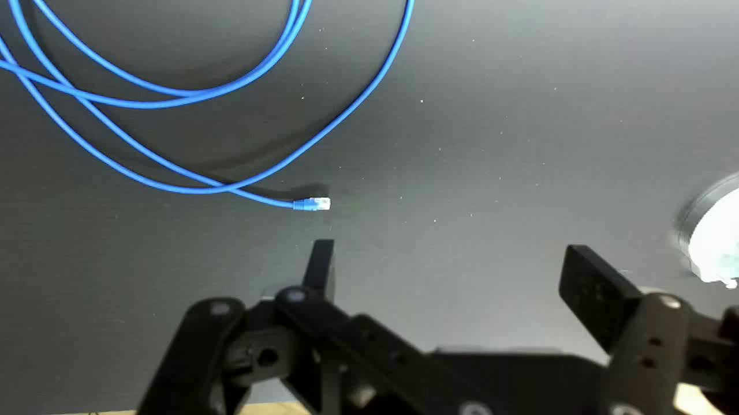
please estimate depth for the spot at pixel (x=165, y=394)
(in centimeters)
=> 8.0 cm
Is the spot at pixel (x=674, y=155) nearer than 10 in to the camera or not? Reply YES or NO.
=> NO
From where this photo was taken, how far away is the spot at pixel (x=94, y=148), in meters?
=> 0.418 m
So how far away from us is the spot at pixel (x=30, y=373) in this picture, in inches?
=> 22.1 in
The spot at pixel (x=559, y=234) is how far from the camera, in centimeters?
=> 55.9 cm
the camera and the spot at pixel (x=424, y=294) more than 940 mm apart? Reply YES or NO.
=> NO
